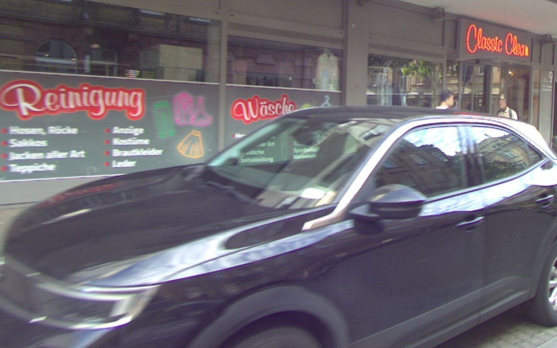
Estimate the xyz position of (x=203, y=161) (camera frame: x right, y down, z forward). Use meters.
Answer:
(-0.49, -0.09, 3.36)

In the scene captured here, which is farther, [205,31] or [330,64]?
[330,64]

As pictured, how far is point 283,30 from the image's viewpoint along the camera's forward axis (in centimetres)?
785

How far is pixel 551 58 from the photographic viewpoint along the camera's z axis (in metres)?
12.3

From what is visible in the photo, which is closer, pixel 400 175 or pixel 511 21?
pixel 400 175

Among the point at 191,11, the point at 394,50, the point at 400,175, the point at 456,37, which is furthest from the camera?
the point at 456,37

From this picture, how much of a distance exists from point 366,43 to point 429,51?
6.04 feet

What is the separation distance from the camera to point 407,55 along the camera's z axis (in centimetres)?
935

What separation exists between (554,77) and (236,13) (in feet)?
31.8

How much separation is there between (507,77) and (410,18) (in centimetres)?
441

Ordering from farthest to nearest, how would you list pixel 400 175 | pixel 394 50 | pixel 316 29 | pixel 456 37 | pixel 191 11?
pixel 456 37, pixel 394 50, pixel 316 29, pixel 191 11, pixel 400 175

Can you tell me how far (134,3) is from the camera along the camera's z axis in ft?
21.7

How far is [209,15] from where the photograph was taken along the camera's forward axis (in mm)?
7169

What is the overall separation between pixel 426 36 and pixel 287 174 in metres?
7.18

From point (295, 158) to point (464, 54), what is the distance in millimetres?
8161

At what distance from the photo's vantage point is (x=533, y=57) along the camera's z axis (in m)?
11.8

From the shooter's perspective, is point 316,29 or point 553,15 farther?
point 553,15

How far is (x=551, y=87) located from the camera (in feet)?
40.8

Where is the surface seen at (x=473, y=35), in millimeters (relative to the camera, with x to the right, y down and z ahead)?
(4358, -2967, 10222)

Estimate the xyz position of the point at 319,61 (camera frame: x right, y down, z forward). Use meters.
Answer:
(0.73, -1.91, 8.42)

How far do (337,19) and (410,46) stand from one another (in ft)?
6.26

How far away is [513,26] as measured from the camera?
1117 centimetres

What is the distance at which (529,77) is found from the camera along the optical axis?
40.3 ft
